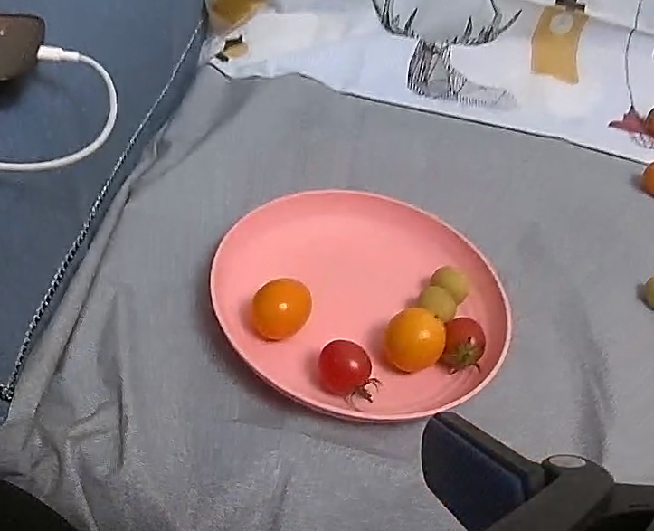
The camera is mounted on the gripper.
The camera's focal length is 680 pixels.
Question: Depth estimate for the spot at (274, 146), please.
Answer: around 0.566 m

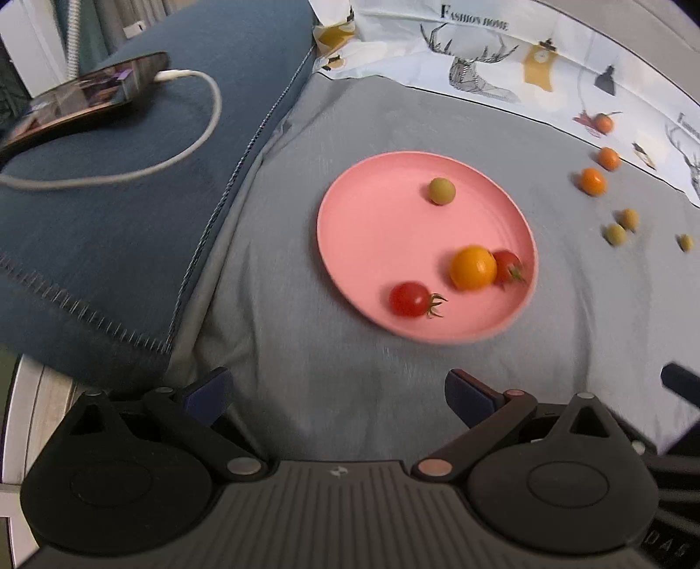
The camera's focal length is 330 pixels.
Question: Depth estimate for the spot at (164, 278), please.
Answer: around 0.198 m

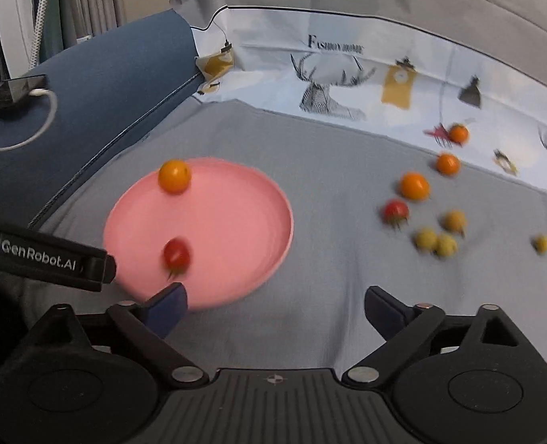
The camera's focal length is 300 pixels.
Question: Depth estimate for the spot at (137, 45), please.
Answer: around 0.395 m

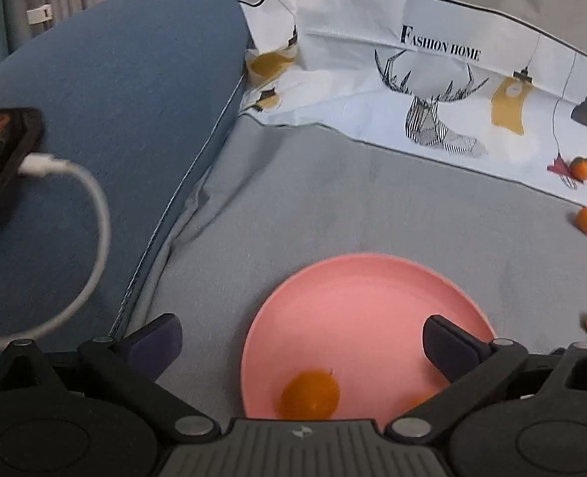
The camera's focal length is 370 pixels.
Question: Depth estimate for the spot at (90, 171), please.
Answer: around 0.185 m

